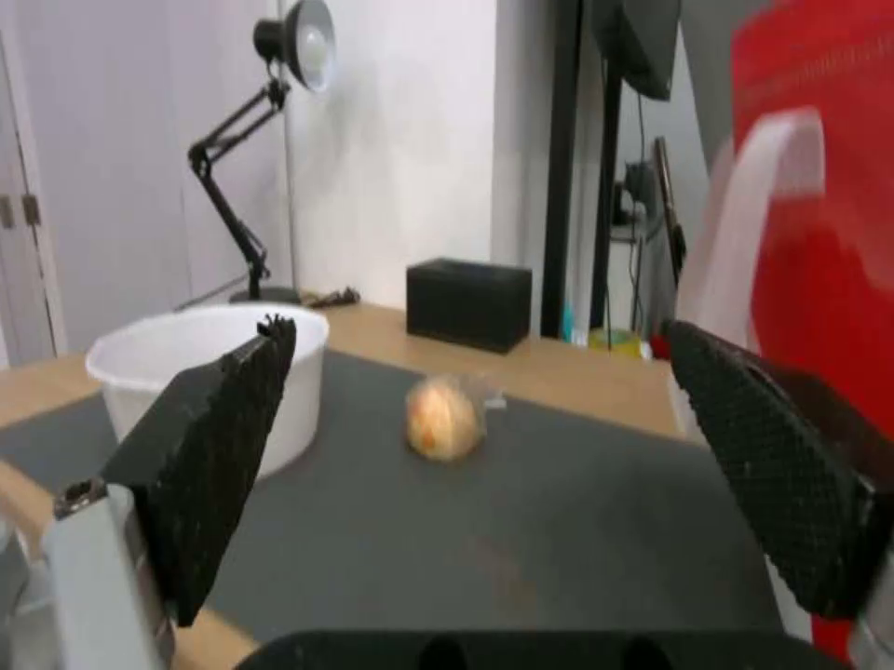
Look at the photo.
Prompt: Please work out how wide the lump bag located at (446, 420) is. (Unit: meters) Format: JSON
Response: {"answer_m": 0.086}

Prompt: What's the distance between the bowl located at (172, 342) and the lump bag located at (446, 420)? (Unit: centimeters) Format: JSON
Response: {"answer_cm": 33.5}

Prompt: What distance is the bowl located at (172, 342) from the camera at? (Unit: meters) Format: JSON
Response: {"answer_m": 0.533}

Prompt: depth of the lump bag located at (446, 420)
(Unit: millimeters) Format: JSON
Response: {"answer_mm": 466}

